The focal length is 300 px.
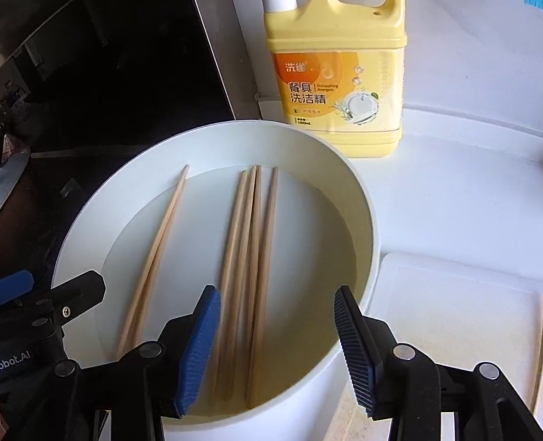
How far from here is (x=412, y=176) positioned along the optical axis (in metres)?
0.311

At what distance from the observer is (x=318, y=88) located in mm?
278

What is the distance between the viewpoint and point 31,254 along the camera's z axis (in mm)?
249

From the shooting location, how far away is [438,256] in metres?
0.242

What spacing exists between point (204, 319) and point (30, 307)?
8.6 cm

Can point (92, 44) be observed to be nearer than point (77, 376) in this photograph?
No

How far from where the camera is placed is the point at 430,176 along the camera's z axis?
0.305 metres

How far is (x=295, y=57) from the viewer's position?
25.8 centimetres

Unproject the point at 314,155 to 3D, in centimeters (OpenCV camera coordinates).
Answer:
(4.0, -6.1, 27.1)

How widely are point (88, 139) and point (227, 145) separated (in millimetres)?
380

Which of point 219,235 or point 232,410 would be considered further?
point 219,235

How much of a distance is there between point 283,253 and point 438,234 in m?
0.154

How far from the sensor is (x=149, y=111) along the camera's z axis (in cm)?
39.1

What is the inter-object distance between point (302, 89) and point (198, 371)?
0.279m

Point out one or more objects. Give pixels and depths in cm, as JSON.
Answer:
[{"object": "white round basin", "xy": [364, 207], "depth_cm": 20.6}, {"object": "yellow dish-soap pump bottle", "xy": [338, 63], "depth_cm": 24.8}, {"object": "white cutting board", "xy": [444, 308], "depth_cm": 20.3}]

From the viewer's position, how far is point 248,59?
0.369 m

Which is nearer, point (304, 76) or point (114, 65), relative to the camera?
point (304, 76)

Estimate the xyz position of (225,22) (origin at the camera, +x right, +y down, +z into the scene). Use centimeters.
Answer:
(-5.7, -24.0, 29.7)
